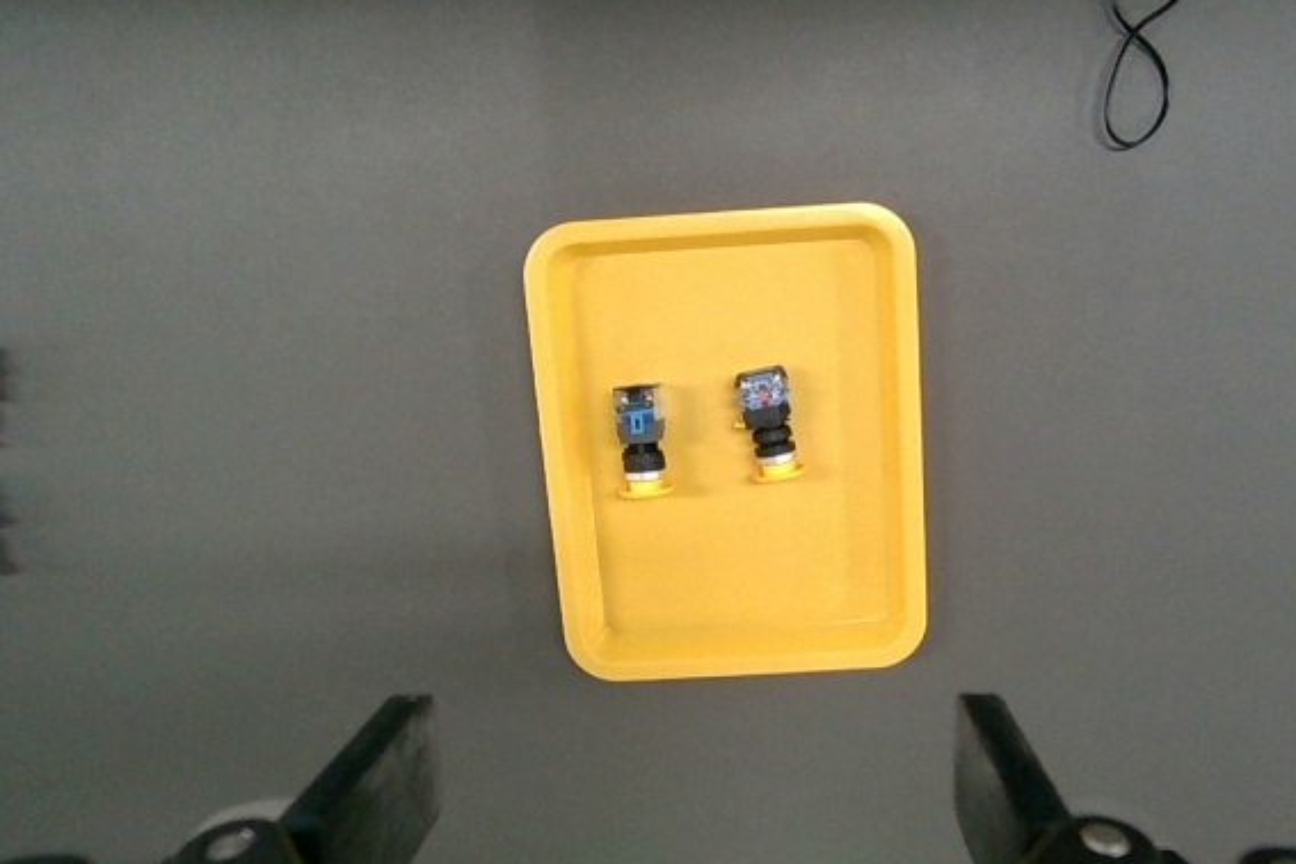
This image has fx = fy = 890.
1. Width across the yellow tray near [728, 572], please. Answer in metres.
0.263 metres
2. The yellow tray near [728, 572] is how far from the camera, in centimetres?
66.8 centimetres
